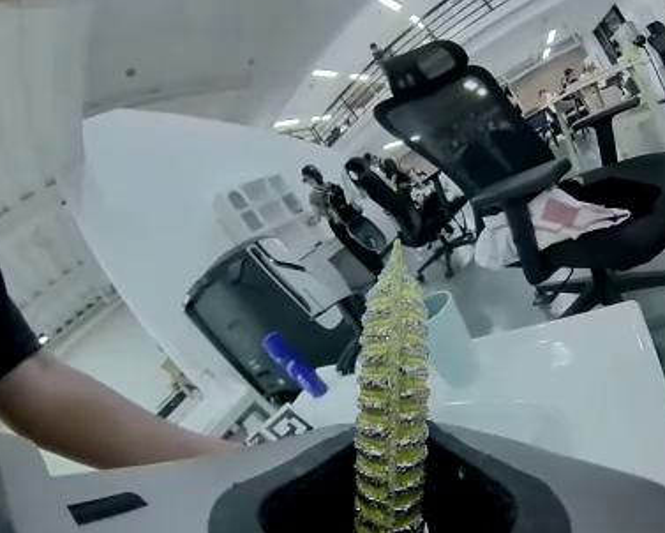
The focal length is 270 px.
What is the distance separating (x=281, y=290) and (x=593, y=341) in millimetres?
1613

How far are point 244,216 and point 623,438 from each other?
3213 mm

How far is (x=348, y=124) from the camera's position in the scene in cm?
569.0

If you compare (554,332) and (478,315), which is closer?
(554,332)

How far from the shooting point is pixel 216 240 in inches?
109.03

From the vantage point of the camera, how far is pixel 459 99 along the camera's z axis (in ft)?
2.491

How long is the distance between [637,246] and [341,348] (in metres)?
1.646

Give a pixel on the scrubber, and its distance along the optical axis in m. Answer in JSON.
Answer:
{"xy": [390, 429], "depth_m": 0.072}

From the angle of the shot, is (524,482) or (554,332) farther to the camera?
(554,332)

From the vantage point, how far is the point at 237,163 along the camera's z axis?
11.184 ft

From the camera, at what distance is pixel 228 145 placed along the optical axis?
3458 mm

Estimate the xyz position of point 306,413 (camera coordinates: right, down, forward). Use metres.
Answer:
(-0.072, 0.335, 0.568)

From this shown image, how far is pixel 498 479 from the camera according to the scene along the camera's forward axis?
4.9 centimetres

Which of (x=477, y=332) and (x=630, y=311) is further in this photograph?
(x=477, y=332)

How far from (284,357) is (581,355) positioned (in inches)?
20.93

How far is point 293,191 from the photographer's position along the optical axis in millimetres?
3665

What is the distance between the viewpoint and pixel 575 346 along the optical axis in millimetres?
220

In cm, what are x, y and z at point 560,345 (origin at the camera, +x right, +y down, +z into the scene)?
(27.3, 9.2, 24.0)
